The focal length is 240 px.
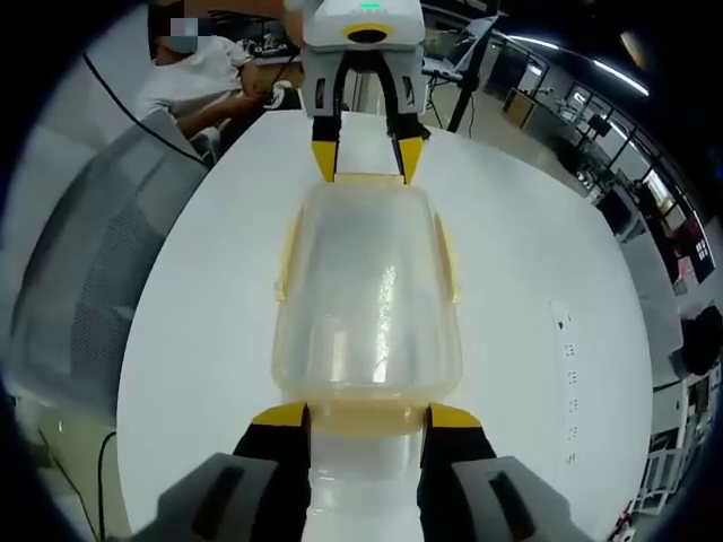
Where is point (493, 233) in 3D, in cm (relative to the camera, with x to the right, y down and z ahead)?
(20.2, -8.5, 32.3)

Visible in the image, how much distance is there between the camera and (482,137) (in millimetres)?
2052

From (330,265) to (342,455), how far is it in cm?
17.5

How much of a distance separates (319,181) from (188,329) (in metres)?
0.268

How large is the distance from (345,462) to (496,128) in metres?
3.753

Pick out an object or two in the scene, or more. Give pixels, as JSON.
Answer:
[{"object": "clear plastic food container", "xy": [366, 294]}, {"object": "seated person", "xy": [209, 79]}, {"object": "grey mesh chair", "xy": [79, 271]}]

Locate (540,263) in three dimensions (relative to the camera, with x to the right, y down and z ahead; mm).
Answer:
(294, -40, 313)

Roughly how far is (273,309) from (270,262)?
0.191ft

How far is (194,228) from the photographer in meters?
0.264

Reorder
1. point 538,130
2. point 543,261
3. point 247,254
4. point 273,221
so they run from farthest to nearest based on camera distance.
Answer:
point 538,130, point 543,261, point 273,221, point 247,254

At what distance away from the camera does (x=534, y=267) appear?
0.307 m

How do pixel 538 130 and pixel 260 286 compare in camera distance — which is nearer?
pixel 260 286

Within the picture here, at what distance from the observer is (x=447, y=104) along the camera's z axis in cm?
220.4

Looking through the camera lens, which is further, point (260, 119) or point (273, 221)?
point (260, 119)

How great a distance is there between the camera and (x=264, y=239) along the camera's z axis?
0.268 metres

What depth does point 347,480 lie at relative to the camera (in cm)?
16.4

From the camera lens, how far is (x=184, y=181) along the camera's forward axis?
284 mm

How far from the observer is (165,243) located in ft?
0.814
